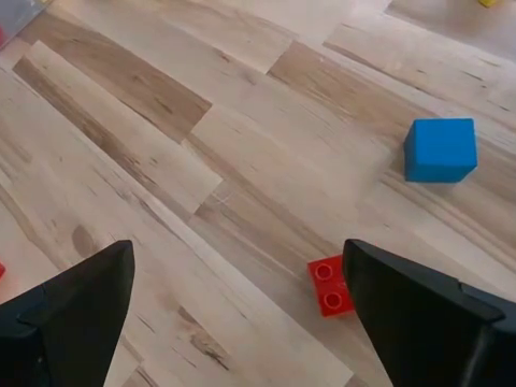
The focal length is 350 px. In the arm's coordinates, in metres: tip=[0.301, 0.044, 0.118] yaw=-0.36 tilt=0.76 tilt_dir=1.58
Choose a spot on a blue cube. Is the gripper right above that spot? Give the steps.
Blue cube: at (441, 149)
Going straight down, the gripper lands at: (291, 284)
Offset right in the picture ≈ 0.092 m
Offset up in the picture ≈ 0.069 m
Picture right, in the arm's axes = (cos(yaw), sin(yaw)) = (cos(-0.36), sin(-0.36)) = (0.936, -0.352)
Picture up, in the arm's axes = (-sin(yaw), cos(yaw)) = (0.352, 0.936)
Move = offset right * picture right + offset up * picture up = 0.092 * (0.936, -0.352) + 0.069 * (0.352, 0.936) = (0.110, 0.032) m
Goal = tip + move = (0.301, 0.044) + (0.110, 0.032) = (0.411, 0.076) m
Distance to move = sqrt(0.110^2 + 0.032^2) = 0.115 m
Lined up (within 0.02 m)? 0.115 >= 0.02, so no
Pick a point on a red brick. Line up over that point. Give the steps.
Red brick: at (328, 285)
Going straight down, the gripper lands at: (291, 284)
Offset right in the picture ≈ 0.024 m
Offset up in the picture ≈ -0.003 m
Picture right, in the arm's axes = (cos(yaw), sin(yaw)) = (cos(-0.36), sin(-0.36)) = (0.936, -0.352)
Picture up, in the arm's axes = (-sin(yaw), cos(yaw)) = (0.352, 0.936)
Move = offset right * picture right + offset up * picture up = 0.024 * (0.936, -0.352) + (-0.003) * (0.352, 0.936) = (0.021, -0.011) m
Goal = tip + move = (0.301, 0.044) + (0.021, -0.011) = (0.322, 0.033) m
Distance to move = sqrt(0.021^2 + (-0.011)^2) = 0.024 m
Already lined up (within 0.02 m)? 0.024 >= 0.02, so no
